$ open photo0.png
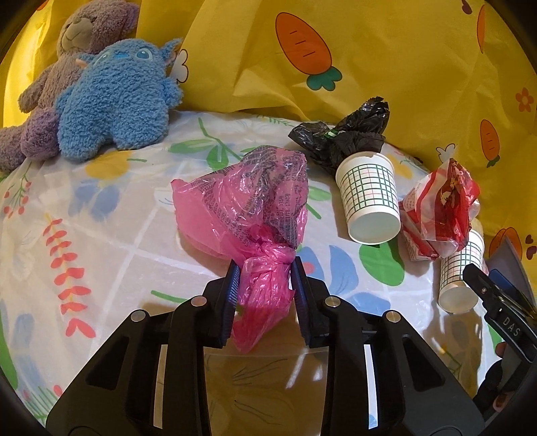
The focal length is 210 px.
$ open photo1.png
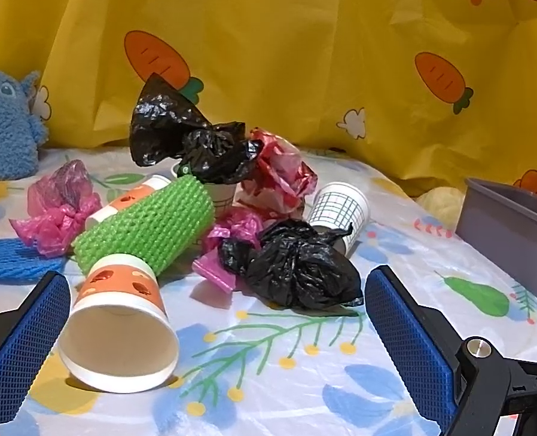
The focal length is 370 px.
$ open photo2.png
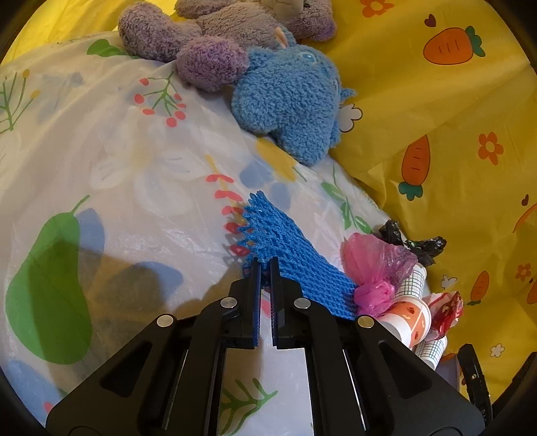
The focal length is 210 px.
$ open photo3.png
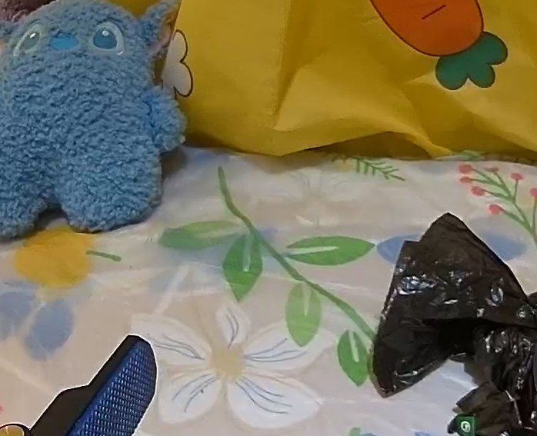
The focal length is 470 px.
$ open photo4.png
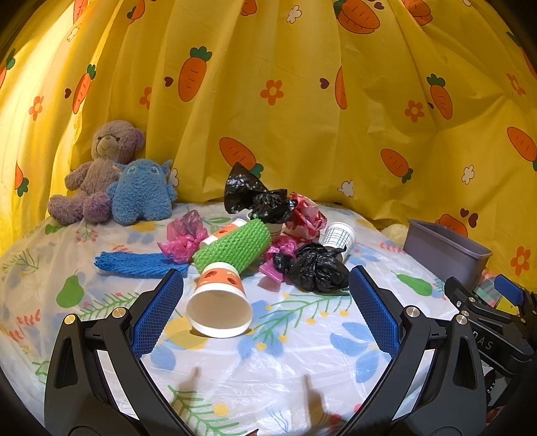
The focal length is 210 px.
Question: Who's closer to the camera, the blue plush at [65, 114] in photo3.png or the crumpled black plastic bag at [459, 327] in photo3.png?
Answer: crumpled black plastic bag

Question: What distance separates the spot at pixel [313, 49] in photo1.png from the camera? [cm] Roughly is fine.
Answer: 52

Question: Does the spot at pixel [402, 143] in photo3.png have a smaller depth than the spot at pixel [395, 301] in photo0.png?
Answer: No.

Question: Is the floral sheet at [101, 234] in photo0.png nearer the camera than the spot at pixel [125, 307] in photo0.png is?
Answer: No.

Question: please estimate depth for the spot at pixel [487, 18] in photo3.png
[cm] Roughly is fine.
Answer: 34

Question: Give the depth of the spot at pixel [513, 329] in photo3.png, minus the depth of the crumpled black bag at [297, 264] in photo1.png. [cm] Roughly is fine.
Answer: -8

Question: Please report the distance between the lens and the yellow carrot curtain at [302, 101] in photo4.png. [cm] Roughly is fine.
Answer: 50

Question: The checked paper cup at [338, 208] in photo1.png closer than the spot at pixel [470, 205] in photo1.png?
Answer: Yes.

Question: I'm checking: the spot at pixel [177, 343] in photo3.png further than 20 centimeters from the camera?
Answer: Yes.

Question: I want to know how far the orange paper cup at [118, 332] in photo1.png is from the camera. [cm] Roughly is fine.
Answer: 19

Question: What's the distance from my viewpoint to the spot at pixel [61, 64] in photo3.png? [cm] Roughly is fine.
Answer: 31

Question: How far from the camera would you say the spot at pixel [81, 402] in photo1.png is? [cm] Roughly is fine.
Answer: 18

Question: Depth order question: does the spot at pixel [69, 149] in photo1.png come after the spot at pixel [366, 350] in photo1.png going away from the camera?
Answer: Yes.

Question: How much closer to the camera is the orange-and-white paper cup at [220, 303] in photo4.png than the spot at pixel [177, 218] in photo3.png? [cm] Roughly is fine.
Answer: 14

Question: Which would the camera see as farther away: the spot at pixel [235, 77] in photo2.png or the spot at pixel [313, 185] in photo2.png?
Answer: spot at pixel [313, 185] in photo2.png

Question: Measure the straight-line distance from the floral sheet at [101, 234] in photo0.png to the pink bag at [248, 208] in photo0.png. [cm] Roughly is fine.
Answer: 14

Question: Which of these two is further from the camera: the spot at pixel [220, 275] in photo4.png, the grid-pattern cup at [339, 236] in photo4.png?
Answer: grid-pattern cup at [339, 236] in photo4.png

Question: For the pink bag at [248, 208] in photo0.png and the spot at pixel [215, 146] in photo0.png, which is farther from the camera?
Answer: spot at pixel [215, 146] in photo0.png

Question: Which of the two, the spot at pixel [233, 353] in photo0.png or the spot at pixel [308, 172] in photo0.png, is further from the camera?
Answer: spot at pixel [308, 172] in photo0.png

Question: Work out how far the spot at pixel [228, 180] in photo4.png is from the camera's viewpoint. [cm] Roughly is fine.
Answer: 36

